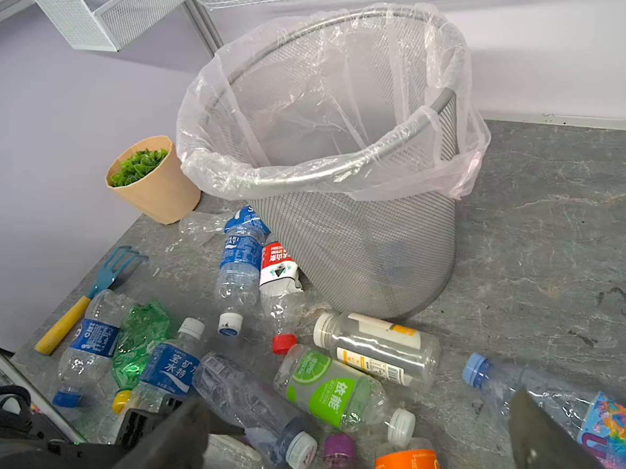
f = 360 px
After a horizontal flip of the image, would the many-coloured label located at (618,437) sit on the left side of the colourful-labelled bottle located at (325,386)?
yes
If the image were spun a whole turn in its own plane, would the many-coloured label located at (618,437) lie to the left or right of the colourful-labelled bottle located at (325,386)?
right
